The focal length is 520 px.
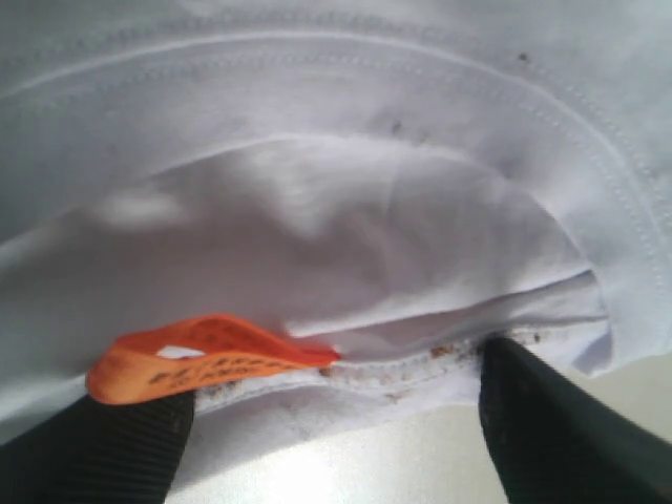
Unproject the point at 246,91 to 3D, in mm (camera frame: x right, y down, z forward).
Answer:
(-15, -24, 90)

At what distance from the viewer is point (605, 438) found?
77 millimetres

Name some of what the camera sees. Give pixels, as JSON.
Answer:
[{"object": "orange tag", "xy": [201, 362]}]

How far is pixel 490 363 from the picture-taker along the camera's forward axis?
0.112 metres

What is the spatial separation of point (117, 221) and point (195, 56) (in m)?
0.033

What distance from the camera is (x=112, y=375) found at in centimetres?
9.2

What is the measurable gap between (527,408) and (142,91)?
0.287 ft

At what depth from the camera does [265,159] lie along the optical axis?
0.099m

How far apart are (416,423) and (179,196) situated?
3.89 inches

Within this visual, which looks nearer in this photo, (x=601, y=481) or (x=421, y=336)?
(x=601, y=481)

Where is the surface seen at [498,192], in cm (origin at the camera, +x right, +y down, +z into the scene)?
(3.6, -0.8, 11.3)

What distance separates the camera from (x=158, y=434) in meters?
0.099

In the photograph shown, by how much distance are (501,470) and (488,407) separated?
0.041ft

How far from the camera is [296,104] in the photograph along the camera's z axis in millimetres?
93

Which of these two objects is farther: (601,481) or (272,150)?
(272,150)

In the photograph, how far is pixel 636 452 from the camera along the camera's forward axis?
0.074 meters

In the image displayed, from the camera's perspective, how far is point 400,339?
11.9 cm
